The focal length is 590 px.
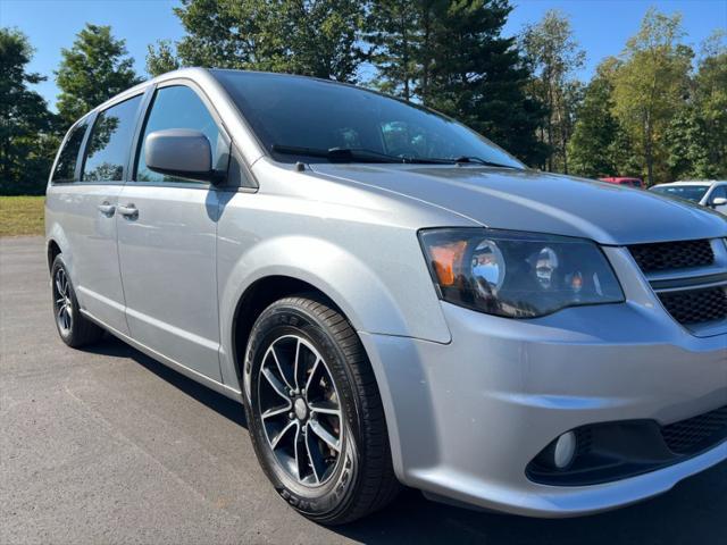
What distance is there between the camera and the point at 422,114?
3488mm

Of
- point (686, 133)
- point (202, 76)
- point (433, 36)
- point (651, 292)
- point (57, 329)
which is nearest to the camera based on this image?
point (651, 292)

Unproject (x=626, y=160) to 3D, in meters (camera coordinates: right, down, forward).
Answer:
(22.85, -9.72, 51.06)

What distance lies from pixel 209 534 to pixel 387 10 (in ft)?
121

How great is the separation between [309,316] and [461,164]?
128 centimetres

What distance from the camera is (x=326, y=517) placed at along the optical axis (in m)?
2.10

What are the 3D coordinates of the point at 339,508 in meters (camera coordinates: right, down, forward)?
(-0.08, 0.82, 2.03)

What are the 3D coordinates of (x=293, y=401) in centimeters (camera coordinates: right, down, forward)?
(-27, 50, 228)

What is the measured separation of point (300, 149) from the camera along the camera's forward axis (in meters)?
2.51

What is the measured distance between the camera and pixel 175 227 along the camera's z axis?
8.97 feet

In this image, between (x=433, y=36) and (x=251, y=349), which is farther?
(x=433, y=36)

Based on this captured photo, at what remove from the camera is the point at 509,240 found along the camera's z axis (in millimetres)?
1741

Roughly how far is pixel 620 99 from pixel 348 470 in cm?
4765

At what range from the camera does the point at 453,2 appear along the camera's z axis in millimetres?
31781

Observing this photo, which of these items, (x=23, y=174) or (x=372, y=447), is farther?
(x=23, y=174)

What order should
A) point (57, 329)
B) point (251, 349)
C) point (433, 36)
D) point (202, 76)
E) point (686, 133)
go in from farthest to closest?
point (686, 133)
point (433, 36)
point (57, 329)
point (202, 76)
point (251, 349)

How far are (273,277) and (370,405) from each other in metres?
0.68

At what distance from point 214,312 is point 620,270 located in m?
1.62

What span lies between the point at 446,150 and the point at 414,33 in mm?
33397

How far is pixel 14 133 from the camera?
5166 centimetres

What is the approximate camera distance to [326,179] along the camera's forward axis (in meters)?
2.15

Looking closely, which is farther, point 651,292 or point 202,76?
point 202,76

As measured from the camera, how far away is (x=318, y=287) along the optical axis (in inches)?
78.4
